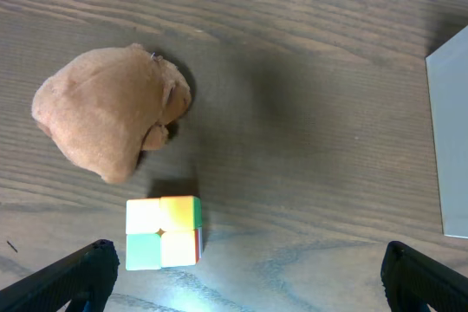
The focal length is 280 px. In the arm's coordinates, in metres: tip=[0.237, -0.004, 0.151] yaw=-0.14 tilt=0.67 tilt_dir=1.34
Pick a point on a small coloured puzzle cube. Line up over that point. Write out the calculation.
Small coloured puzzle cube: pixel (163, 219)
Where the gripper would land: (231, 232)
Offset right in the picture ≈ -0.050 m
Offset up in the picture ≈ 0.011 m
Picture right, in the arm's axes = (cos(yaw), sin(yaw)) = (cos(-0.14), sin(-0.14)) = (0.990, -0.140)
Picture up, in the arm's axes = (-sin(yaw), cos(yaw)) = (0.140, 0.990)
Move = offset right · picture right + offset up · picture up = -0.050 · (0.990, -0.140) + 0.011 · (0.140, 0.990) = (-0.048, 0.018) m
Target = tip + move = (0.237, -0.004) + (-0.048, 0.018) = (0.189, 0.014) m
Length of the move = √((-0.048)² + 0.018²) = 0.051 m
Already lined up (within 0.02 m)? 0.051 ≥ 0.02, so no
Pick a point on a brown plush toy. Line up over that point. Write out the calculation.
Brown plush toy: pixel (107, 103)
Where the gripper would land: (231, 232)
Offset right in the picture ≈ -0.086 m
Offset up in the picture ≈ 0.086 m
Picture right, in the arm's axes = (cos(yaw), sin(yaw)) = (cos(-0.14), sin(-0.14)) = (0.990, -0.140)
Picture up, in the arm's axes = (-sin(yaw), cos(yaw)) = (0.140, 0.990)
Move = offset right · picture right + offset up · picture up = -0.086 · (0.990, -0.140) + 0.086 · (0.140, 0.990) = (-0.073, 0.097) m
Target = tip + move = (0.237, -0.004) + (-0.073, 0.097) = (0.164, 0.093) m
Length of the move = √((-0.073)² + 0.097²) = 0.121 m
Already lined up (within 0.02 m)? 0.121 ≥ 0.02, so no
